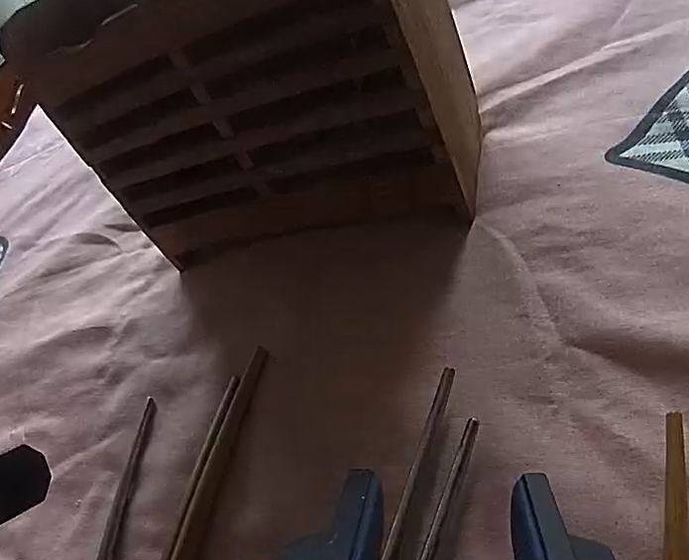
I'd like the distance from the camera to the surface at (296, 32). Use metres.
Answer: approximately 0.173 m
Under 0.2 m from the camera, the surface at (617, 453)? Answer yes or no.
Answer: yes
Has the surface at (346, 224) got more than 0.1 m of space between it and the camera? Answer yes or no.
Answer: yes
Is the surface at (683, 439) in front of the surface at (90, 338), as seen from the camera? Answer yes or no.
Answer: yes
Could you tell me how far apart the surface at (336, 322) and the surface at (346, 224) really are (metres)?
Answer: approximately 0.048 m
